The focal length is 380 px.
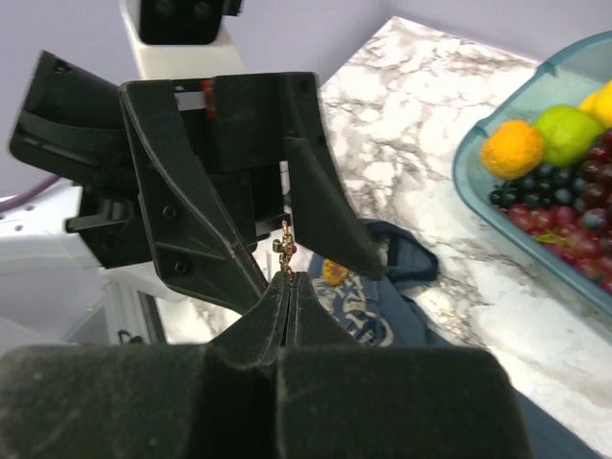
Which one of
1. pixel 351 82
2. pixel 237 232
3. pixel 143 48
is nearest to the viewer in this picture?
pixel 237 232

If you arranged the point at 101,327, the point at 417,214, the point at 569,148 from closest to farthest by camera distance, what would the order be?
1. the point at 569,148
2. the point at 417,214
3. the point at 101,327

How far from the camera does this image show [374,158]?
23.09 inches

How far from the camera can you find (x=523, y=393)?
1.173ft

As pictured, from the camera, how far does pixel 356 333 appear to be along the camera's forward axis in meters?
0.408

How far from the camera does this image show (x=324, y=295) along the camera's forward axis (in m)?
0.447

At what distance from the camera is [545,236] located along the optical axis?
35.8 cm

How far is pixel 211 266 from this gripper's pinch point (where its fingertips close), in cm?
5.0

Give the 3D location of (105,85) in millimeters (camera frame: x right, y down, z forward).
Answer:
(-127, -91, 232)

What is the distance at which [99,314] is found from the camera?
0.790 metres

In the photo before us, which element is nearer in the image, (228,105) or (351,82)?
(228,105)

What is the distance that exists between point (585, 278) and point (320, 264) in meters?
0.276

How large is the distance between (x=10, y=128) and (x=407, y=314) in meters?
0.636

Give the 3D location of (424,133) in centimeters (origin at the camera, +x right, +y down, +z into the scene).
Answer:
(17.2, -14.6, 55.8)

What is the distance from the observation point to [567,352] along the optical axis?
35.4 centimetres

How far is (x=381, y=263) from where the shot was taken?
0.595 feet

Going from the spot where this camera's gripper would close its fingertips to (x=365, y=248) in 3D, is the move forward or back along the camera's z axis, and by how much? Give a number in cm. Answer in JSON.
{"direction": "forward", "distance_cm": 3.3}

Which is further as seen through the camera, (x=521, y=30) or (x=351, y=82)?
(x=351, y=82)

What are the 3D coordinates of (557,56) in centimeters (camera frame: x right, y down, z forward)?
(27.1, -19.0, 40.2)

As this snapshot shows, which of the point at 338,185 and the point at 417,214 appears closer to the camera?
the point at 338,185

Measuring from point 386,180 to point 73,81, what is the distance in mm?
422

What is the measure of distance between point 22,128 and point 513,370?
44.6 cm

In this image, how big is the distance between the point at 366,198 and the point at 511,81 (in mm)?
256

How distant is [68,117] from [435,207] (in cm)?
41.6

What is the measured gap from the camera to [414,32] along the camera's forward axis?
0.667 metres

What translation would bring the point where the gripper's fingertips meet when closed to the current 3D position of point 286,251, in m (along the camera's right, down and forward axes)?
(-0.003, -0.011, 0.010)

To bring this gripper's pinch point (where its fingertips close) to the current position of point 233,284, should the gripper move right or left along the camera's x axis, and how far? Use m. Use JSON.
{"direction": "left", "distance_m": 0.027}
